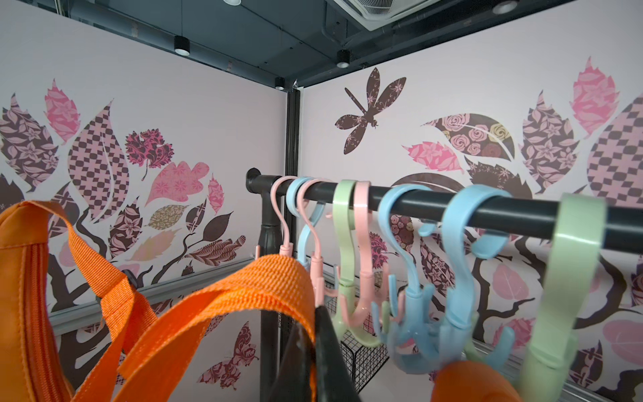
Range to the blue hook located at (x=451, y=243)? Answer in cm.
13.4 centimetres
Which is the more faraway one, the point at (x=531, y=36) or the point at (x=435, y=50)?
the point at (x=435, y=50)
Tell me the distance from the viewpoint to the point at (x=546, y=292). Answer in cm.
11.5 centimetres
How far off is the point at (x=267, y=290) from whoever took this picture? Answer in cm.
8.5 centimetres
How far is the point at (x=216, y=109) from me, looking through this camera? Answer in cm.
56.1 centimetres
